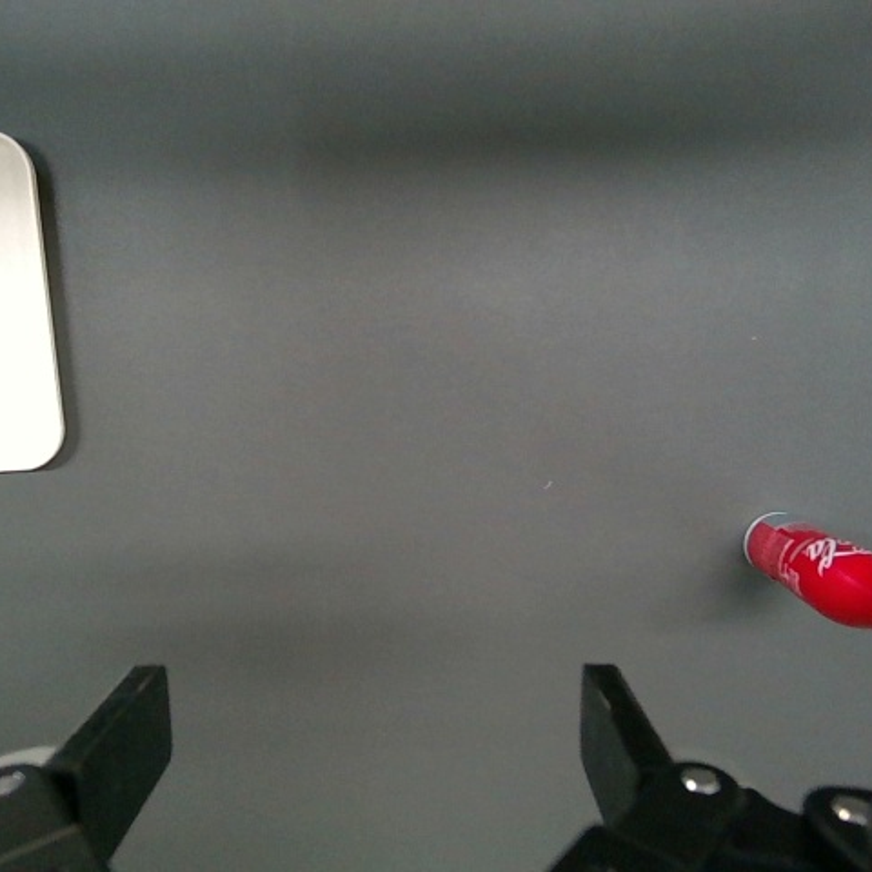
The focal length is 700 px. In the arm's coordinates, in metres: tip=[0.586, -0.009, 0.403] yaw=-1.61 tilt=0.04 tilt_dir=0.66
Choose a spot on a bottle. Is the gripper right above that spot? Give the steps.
Bottle: pixel (836, 576)
Going straight down, the gripper lands at: (416, 455)
Gap right in the picture ≈ 0.266 m
Gap up in the picture ≈ -0.068 m
Picture right, in the arm's axes = (cos(yaw), sin(yaw)) = (cos(-1.61), sin(-1.61)) = (-0.039, -0.999)
Picture up, in the arm's axes = (-sin(yaw), cos(yaw)) = (0.999, -0.039)
Move = gap right · picture right + gap up · picture up = 0.266 · (-0.039, -0.999) + (-0.068) · (0.999, -0.039) = (-0.078, -0.263) m
Target = tip + move = (0.586, -0.009) + (-0.078, -0.263) = (0.508, -0.272) m
Length of the move = √((-0.078)² + (-0.263)²) = 0.274 m
Lined up (within 0.02 m)? 0.274 ≥ 0.02, so no
